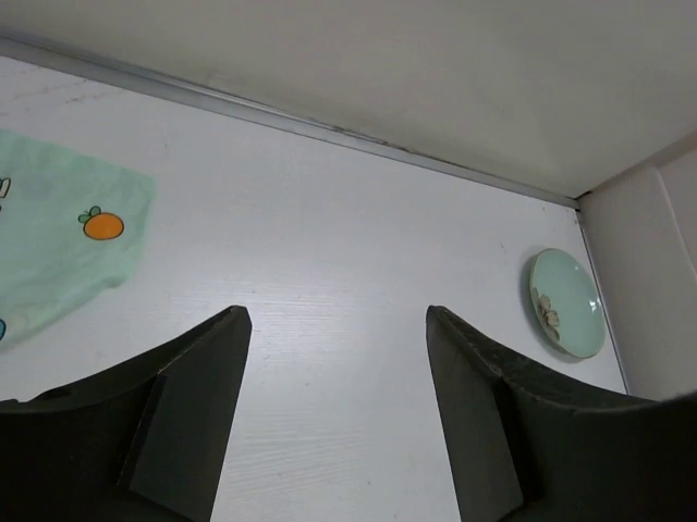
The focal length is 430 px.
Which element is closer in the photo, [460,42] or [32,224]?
[32,224]

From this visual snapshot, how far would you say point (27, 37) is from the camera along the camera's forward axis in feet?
1.424

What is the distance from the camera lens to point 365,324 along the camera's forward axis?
0.531 meters

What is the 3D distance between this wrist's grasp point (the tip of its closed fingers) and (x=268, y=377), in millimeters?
326

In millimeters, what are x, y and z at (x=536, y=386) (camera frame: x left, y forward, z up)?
(-33, 76, -22)

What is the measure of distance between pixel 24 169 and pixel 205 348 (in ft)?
1.356

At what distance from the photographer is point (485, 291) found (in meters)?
0.665

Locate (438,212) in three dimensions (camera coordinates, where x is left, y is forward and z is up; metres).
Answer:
(-0.137, 0.672, 0.086)

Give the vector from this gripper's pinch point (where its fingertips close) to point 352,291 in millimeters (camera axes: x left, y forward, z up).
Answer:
(-7, 388, -15)

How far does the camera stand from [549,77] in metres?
0.577

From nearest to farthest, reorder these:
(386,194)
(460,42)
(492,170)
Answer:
1. (460,42)
2. (386,194)
3. (492,170)

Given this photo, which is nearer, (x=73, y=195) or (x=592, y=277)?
(x=73, y=195)

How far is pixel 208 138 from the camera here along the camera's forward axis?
508 mm

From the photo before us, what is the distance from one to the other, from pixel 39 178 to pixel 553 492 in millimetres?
484

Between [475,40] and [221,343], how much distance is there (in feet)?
1.699

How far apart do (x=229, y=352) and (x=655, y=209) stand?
3.093 ft

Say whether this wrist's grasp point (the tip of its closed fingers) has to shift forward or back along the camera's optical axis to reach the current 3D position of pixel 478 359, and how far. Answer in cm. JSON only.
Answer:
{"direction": "back", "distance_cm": 5.6}

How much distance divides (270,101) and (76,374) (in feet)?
1.293

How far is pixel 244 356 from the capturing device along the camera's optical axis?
0.145 m

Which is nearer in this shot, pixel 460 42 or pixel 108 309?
pixel 108 309

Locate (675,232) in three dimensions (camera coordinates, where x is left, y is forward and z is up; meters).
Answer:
(-0.604, 0.785, 0.065)

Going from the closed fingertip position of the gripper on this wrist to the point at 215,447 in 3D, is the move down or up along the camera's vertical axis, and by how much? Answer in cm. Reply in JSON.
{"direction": "down", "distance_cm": 3.2}

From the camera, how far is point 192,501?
0.321ft

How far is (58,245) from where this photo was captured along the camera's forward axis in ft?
1.280

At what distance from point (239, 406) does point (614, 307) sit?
78.5cm

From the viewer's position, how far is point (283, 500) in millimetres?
418

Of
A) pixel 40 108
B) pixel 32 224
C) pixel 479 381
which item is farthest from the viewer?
pixel 40 108
